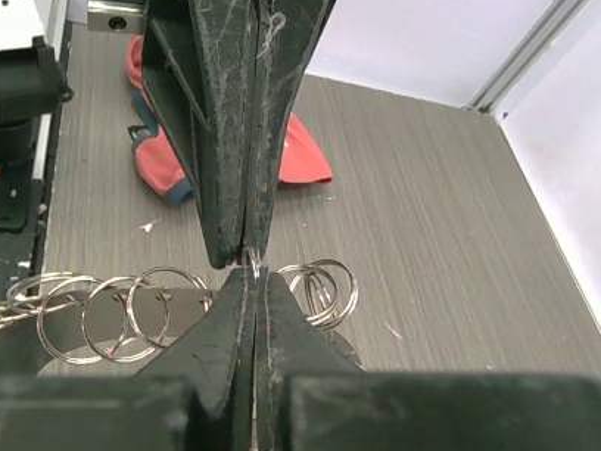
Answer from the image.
quick check: the surface at (575,170) or the surface at (102,95) closer to cam? Use a full sentence.
Answer: When the surface at (575,170) and the surface at (102,95) are compared by distance to the camera, the closer is the surface at (102,95).
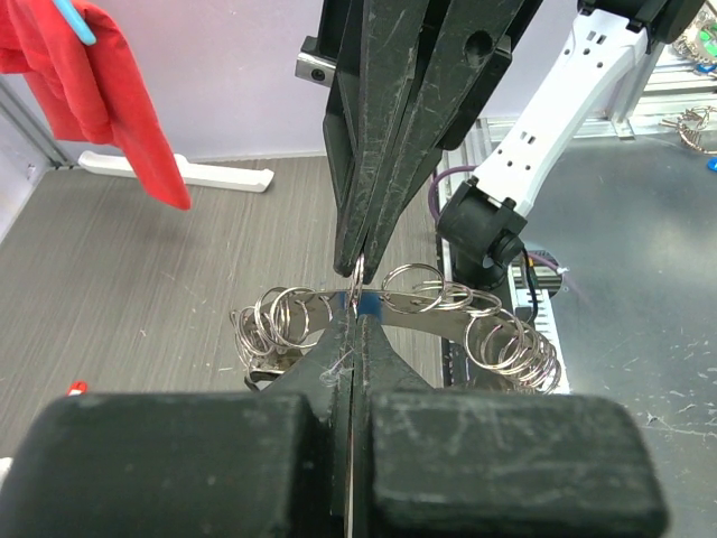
quick check: the surface at (131,341) or the surface at (515,195) closer to cam? Use a full sentence.
Answer: When the surface at (131,341) and the surface at (515,195) are compared by distance to the camera, the closer is the surface at (515,195).
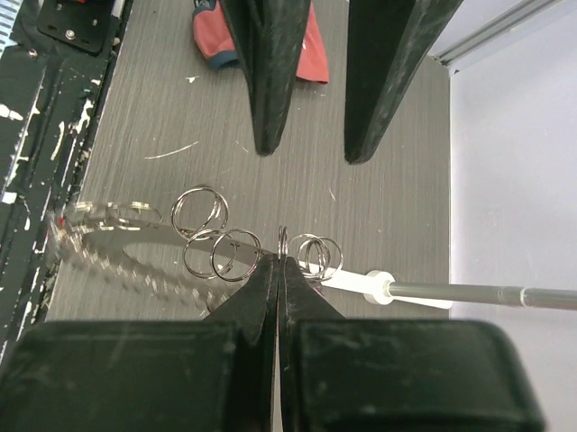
quick check: the surface at (49,144) or the surface at (501,24) closer to cam? Use a full sentence.
Answer: When the surface at (49,144) and the surface at (501,24) are compared by distance to the camera, the closer is the surface at (49,144).
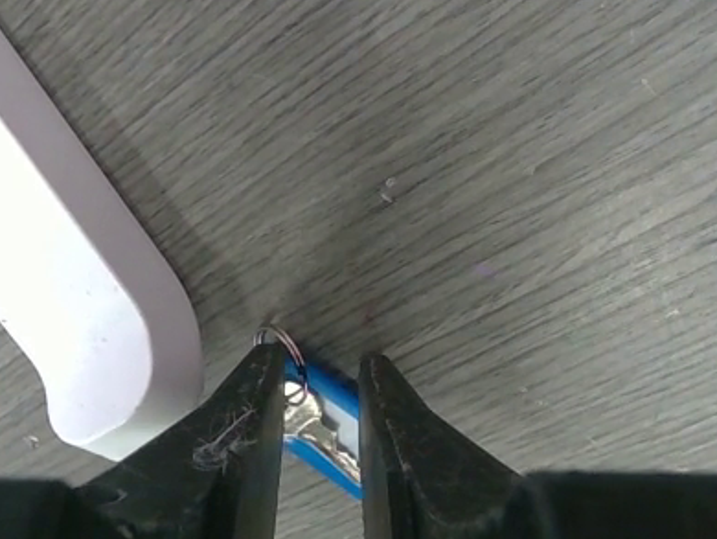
quick check: the surface at (416,170) or the surface at (230,346) closer to cam? Use a full sentence.
Answer: When the surface at (416,170) and the surface at (230,346) are compared by distance to the camera, the closer is the surface at (416,170).
